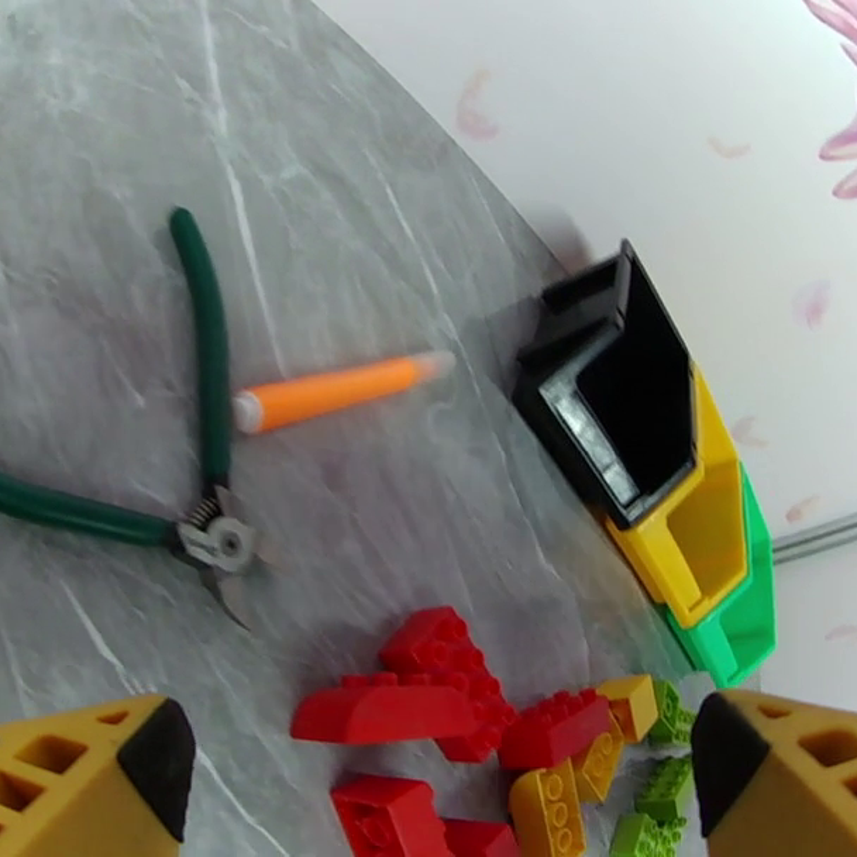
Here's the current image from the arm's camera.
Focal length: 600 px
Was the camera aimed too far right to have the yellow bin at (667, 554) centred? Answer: no
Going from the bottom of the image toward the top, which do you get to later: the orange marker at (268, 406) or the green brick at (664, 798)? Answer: the orange marker
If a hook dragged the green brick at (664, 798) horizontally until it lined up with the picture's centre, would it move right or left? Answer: left
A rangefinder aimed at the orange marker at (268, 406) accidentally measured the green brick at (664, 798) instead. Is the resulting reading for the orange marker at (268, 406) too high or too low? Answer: too high
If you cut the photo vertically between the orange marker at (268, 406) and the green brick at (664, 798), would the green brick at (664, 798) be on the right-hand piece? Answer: yes
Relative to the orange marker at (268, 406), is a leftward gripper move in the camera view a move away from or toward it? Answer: toward
